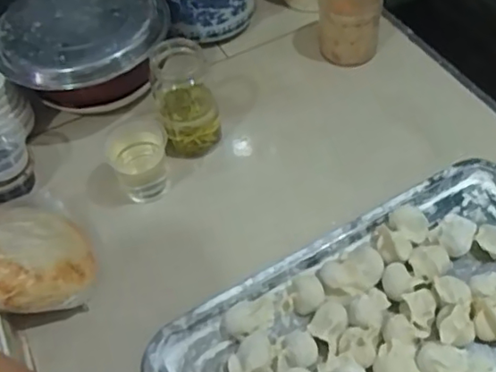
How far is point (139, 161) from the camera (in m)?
0.637
